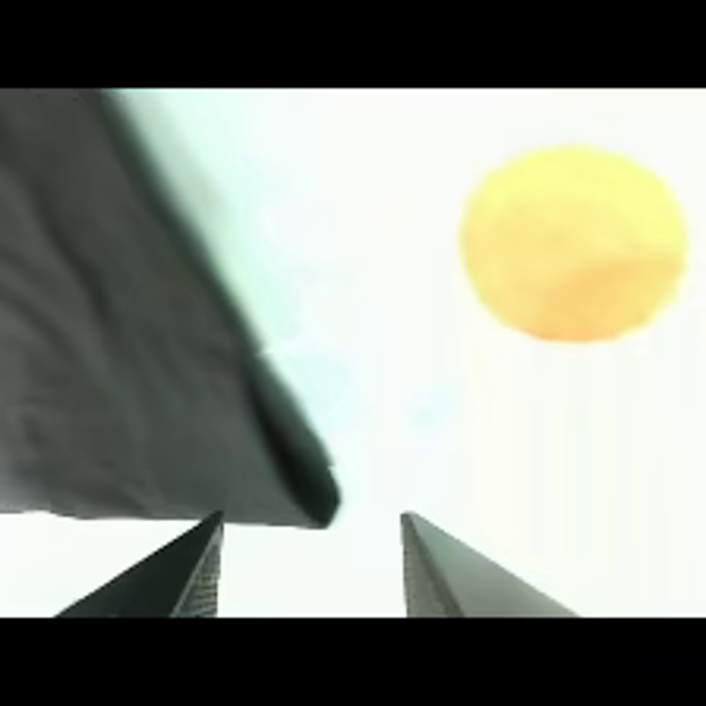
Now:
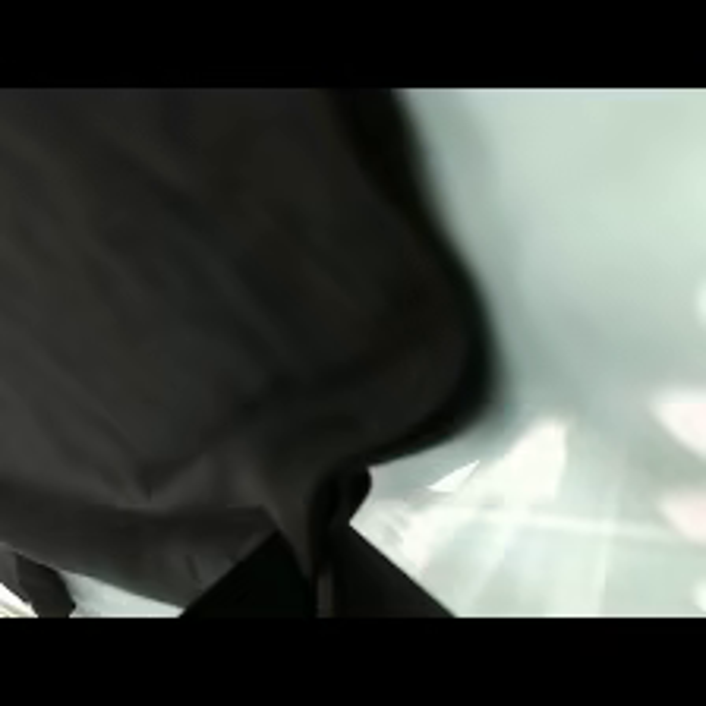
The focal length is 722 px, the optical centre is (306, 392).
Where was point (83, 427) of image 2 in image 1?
out of view
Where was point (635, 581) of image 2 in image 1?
[362, 402]
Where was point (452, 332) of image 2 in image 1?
[156, 221]
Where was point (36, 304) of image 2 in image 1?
out of view
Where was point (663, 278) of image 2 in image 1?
[261, 122]
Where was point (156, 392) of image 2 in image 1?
out of view
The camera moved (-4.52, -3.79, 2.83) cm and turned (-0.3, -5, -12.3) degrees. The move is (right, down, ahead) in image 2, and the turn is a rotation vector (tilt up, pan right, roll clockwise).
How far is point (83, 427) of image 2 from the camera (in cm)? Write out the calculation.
Match in image 1: out of view, so can't triangulate
Estimated depth: about 28.0 cm
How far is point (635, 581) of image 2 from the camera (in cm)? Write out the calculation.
Match in image 1: (362, 402)
Lens distortion: small
Corrected for the turn = (362, 402) rotated by (0.3, 5, 12.3) degrees = (422, 417)
Shift in x = 422 - 635 = -213 px
Pixels from centre = 422 - 306 = 116 px
Depth = (focal length * move right - pixels from centre * move ahead) / shift = (722 * (-4.52) - 116 * 2.83) / (-213) = (-3263.44 - 328.28) / (-213) = -3591.72 / (-213) = 16.9 cm
